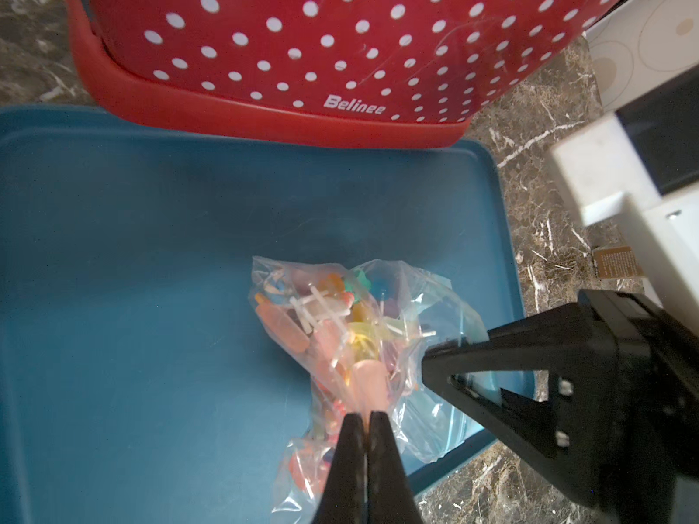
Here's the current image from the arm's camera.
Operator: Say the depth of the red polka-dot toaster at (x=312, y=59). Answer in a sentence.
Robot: It's roughly 14.3 centimetres from the lens.
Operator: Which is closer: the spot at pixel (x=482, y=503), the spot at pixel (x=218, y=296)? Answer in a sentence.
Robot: That would be the spot at pixel (x=218, y=296).
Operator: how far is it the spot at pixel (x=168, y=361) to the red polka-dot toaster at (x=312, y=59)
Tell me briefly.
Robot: Roughly 16.8 centimetres in a straight line.
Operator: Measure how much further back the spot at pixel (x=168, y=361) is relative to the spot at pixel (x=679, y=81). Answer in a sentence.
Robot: The spot at pixel (x=168, y=361) sits 8.8 centimetres further back.
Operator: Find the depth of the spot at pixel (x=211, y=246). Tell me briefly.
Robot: 18.4 centimetres or so.
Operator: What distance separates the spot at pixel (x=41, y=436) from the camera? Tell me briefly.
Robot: 14.5 centimetres or so.
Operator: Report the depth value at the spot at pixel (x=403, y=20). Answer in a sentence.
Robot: I'd estimate 12.8 centimetres.
